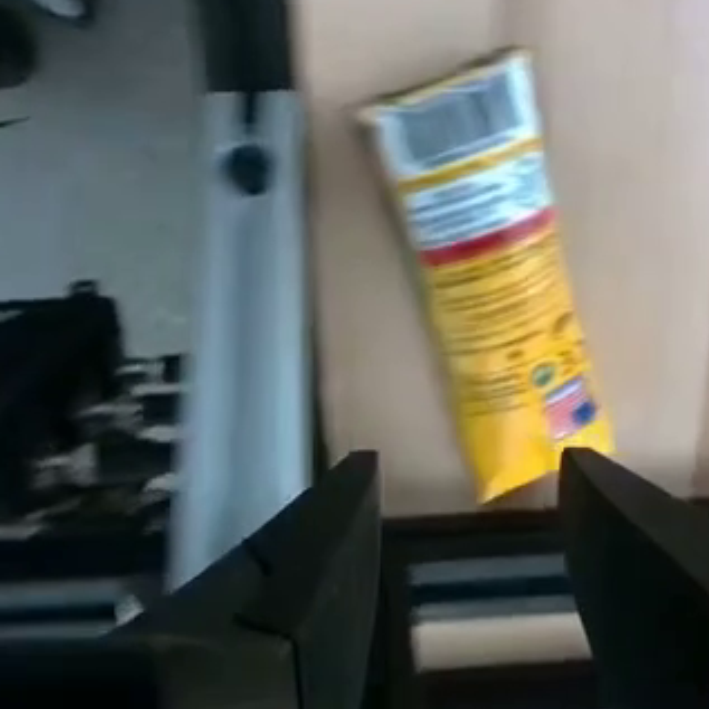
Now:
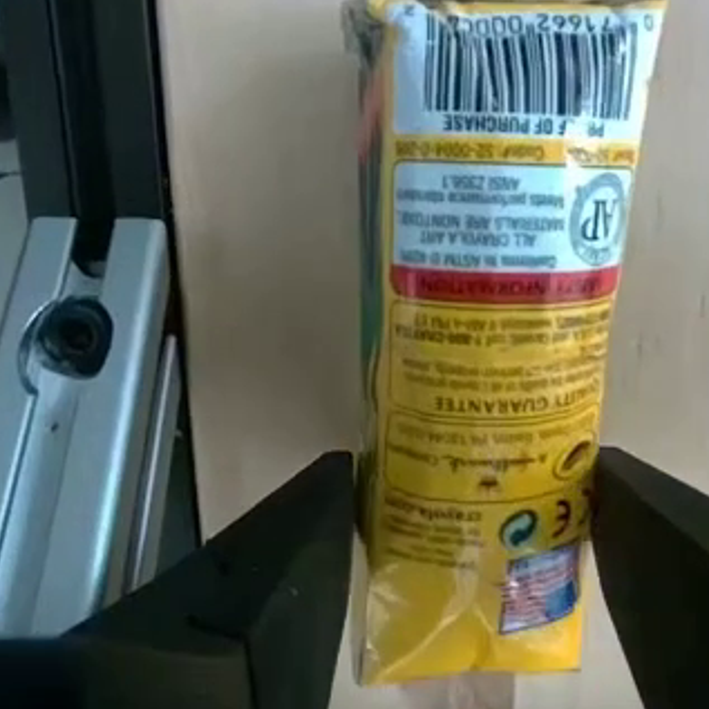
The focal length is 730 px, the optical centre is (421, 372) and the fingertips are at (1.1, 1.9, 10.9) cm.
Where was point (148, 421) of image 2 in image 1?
[304, 227]
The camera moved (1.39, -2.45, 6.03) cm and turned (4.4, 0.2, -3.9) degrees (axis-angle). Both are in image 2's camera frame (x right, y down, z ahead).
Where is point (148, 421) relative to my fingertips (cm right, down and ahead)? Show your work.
Same point in image 1: (304, 227)
Lens distortion: small
Without the rotation = (304, 227) rotated by (-4.4, -0.2, 3.9) degrees = (311, 277)
Parallax in x = 311 - 148 = 163 px
Pixels from centre = 311 - 421 = -110 px
Depth = (focal length * move right - pixels from centre * move ahead) / parallax = (730 * 1.39 - (-110) * 6.03) / 163 = (1014.7 - (-663.3)) / 163 = 1678 / 163 = 10.3 cm
Right of the camera = (x - centre x) * depth / focal length = (148 - 421) * 10.3 / 730 = -3.9 cm
Down from the camera = (y - centre y) * depth / focal length = (421 - 372) * 10.3 / 730 = 0.7 cm
From the fingertips = (right, down, depth) - fingertips = (-3.9, 0.7, 10.3) - (1.1, 1.9, 10.9) = (-5.0, -1.2, -0.6) cm
Is that point where the fingertips would close? maybe
